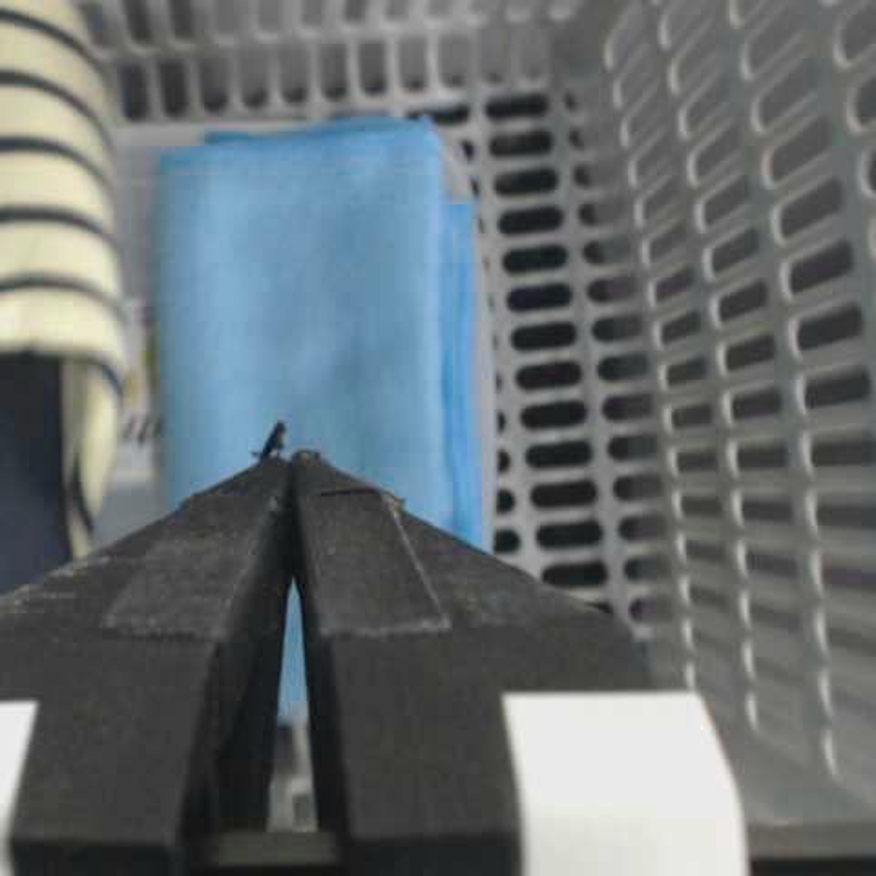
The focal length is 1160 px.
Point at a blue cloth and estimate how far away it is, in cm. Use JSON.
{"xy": [309, 311], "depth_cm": 31.4}
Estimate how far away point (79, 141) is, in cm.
30.8
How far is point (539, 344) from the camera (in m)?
0.437
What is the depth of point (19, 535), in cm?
32.0
